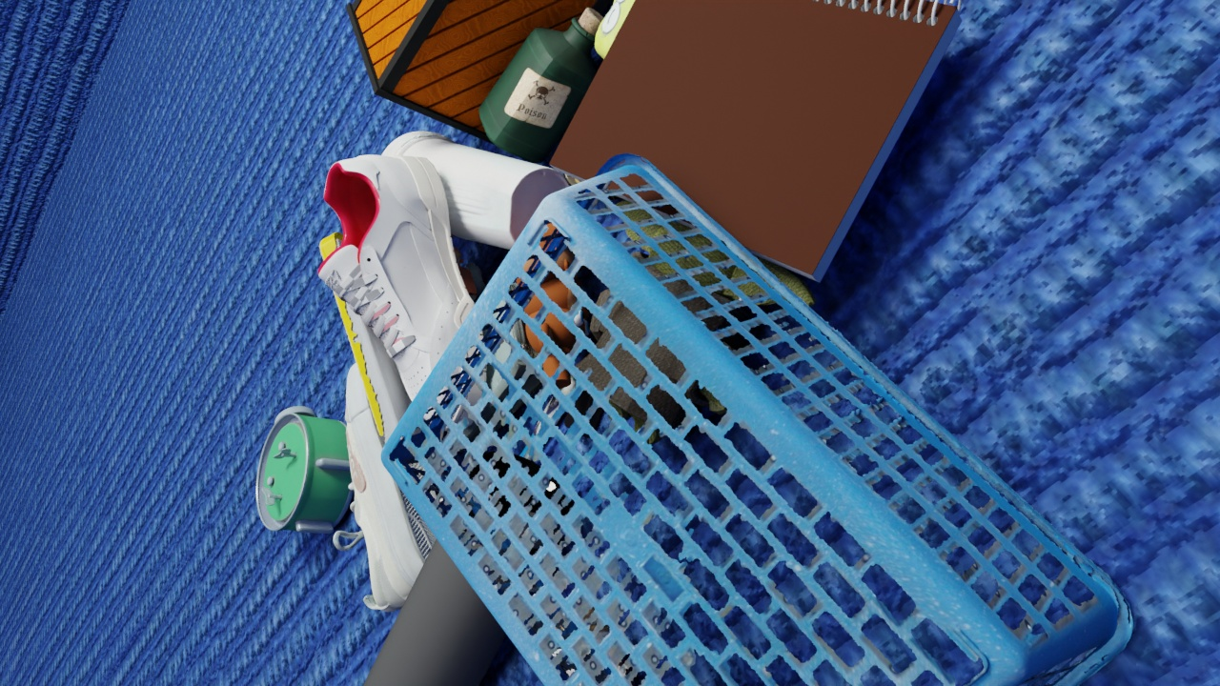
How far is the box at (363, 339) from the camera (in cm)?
76.8
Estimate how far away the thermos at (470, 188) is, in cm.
77.8
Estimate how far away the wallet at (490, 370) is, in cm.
73.1
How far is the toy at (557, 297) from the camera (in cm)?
66.1
